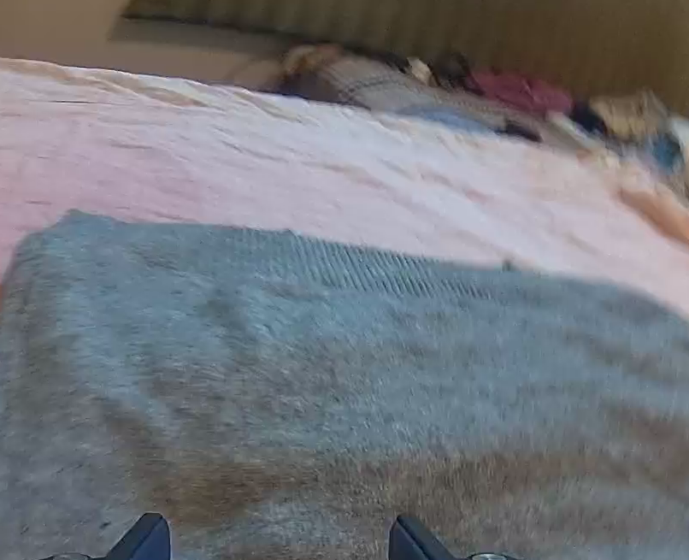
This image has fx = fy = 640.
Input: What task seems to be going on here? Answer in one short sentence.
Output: The gripper seems to be about to handle or fold a piece of clothing.
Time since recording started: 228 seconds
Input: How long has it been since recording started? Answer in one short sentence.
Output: It has been 228 seconds since recording started.
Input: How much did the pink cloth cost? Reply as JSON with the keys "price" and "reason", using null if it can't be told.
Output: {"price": null, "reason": "The photo doesn't show what the cloth cost."}
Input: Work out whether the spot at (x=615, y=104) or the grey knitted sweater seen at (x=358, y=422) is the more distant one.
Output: the spot at (x=615, y=104)
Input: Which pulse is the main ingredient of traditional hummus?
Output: Chickpeas
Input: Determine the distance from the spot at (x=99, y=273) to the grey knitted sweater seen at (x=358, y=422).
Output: 13.2 centimeters
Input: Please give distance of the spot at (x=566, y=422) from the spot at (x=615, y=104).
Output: 174.6 centimeters
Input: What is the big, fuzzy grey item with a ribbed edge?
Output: A knitted garment, likely a sweater
